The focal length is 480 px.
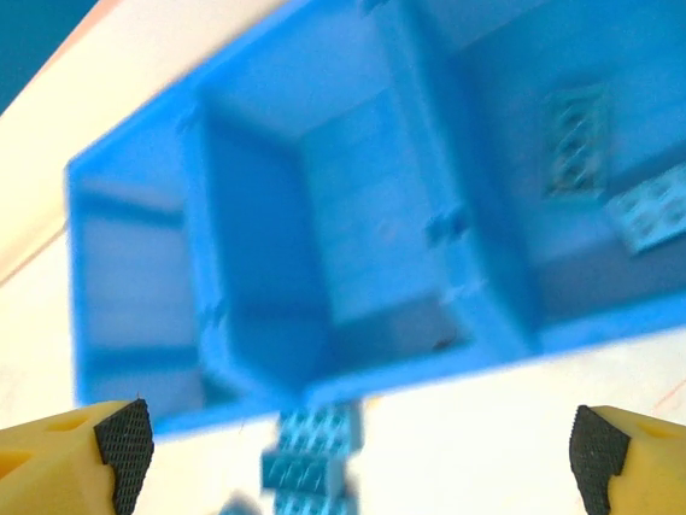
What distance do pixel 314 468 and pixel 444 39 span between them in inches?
12.27

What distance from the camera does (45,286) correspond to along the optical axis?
24.50 inches

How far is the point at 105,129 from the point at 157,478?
0.36 m

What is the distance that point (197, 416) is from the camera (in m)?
0.36

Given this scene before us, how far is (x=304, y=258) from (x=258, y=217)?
0.168 ft

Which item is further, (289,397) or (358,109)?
(358,109)

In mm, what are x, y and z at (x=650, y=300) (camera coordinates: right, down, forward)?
(145, 20, 218)

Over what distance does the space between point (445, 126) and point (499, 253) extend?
69 mm

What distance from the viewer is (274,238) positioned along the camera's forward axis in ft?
1.13

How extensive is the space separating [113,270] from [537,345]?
33.5cm

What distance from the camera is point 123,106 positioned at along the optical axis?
489mm

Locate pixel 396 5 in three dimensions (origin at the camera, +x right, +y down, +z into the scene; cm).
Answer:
(2.8, -13.3, 24.8)

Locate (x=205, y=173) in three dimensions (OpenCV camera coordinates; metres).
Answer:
(-0.089, -0.055, 0.310)

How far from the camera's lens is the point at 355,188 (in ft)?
1.23

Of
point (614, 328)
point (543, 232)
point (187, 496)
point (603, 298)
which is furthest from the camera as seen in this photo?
point (187, 496)

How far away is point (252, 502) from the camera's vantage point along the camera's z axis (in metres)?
0.39

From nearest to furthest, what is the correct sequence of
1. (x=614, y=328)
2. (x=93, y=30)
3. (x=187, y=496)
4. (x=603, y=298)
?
(x=614, y=328) < (x=603, y=298) < (x=93, y=30) < (x=187, y=496)

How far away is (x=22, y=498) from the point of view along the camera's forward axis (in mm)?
62

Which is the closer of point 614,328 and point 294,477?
point 614,328

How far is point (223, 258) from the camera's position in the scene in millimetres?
296

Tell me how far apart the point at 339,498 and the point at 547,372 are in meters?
0.17

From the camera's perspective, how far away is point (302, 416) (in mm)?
355

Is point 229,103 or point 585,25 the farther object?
point 229,103
